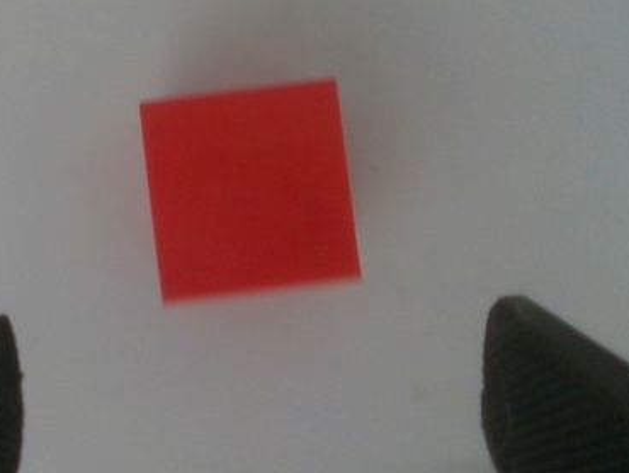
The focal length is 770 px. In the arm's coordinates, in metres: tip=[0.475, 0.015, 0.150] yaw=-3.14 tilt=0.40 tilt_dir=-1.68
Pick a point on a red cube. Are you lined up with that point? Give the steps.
Red cube: at (245, 155)
Spot straight below the gripper: (237, 303)
Offset right in the image ≈ 0.003 m
Offset up in the image ≈ 0.037 m
Image right, in the arm's axes = (cos(yaw), sin(yaw)) = (cos(-3.14), sin(-3.14)) = (-1.000, -0.002)
Image up, in the arm's axes = (-sin(yaw), cos(yaw)) = (0.002, -1.000)
Move = offset right × image right + offset up × image up = 0.003 × (-1.000, -0.002) + 0.037 × (0.002, -1.000) = (-0.003, -0.037) m
Goal = tip + move = (0.475, 0.015) + (-0.003, -0.037) = (0.472, -0.022) m
Length of the move = √((-0.003)² + (-0.037)²) = 0.037 m
Lined up (within 0.02 m)? 0.037 ≥ 0.02, so no
